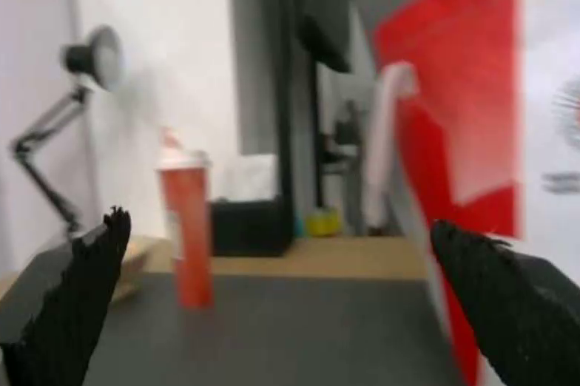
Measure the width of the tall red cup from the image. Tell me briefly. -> Roughly 6 cm.
